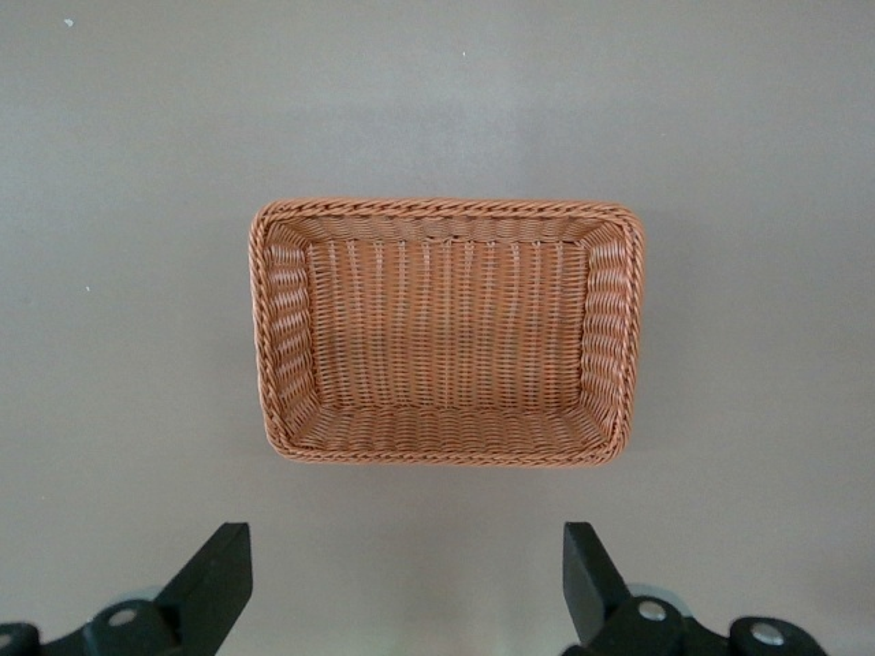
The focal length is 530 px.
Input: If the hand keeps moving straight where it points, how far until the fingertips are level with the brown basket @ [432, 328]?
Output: 15 inches
